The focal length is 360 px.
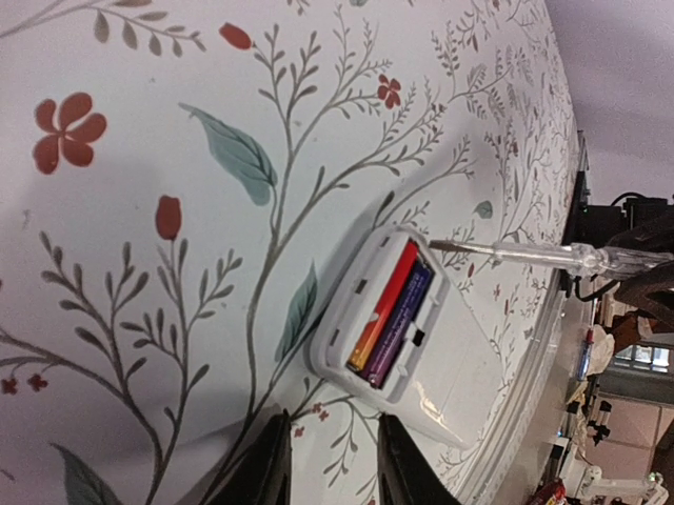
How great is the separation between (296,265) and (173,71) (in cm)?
5.9

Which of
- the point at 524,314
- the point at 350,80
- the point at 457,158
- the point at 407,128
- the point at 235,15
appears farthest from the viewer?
the point at 524,314

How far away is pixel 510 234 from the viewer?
215mm

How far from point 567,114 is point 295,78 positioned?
447 mm

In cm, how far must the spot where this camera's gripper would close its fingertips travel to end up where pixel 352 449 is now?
3.6

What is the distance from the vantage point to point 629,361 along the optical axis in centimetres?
349.4

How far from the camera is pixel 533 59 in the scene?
0.885 feet

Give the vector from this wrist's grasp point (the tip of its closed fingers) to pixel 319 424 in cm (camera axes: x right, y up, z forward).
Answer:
(-0.5, -0.6, 1.4)

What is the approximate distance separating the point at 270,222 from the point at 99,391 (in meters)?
0.059

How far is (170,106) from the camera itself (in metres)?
0.070

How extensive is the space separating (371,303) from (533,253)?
0.200 ft

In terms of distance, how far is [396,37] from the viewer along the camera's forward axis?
12.3 cm

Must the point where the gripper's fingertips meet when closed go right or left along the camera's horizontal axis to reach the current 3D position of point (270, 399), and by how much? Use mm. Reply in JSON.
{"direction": "left", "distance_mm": 18}

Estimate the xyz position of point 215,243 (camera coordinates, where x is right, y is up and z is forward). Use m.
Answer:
(-0.028, 0.001, 0.081)

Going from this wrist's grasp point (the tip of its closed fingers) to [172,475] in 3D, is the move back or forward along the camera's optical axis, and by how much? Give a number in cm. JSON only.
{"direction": "back", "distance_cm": 2.1}

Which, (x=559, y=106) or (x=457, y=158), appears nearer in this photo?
(x=457, y=158)

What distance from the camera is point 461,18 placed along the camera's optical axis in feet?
0.539

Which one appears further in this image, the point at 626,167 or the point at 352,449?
the point at 626,167

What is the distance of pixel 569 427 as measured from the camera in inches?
24.93

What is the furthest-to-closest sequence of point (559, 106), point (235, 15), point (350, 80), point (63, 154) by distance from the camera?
point (559, 106) → point (350, 80) → point (235, 15) → point (63, 154)

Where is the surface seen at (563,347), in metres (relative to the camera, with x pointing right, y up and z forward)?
(0.324, -0.141, 0.422)

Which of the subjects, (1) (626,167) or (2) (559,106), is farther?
(1) (626,167)

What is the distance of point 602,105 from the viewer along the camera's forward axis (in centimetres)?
43.1

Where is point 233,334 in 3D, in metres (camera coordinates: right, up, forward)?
(-0.025, -0.022, 0.086)

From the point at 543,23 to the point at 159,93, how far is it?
45.2cm

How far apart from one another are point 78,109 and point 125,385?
5.9 cm

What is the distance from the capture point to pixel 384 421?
8.6cm
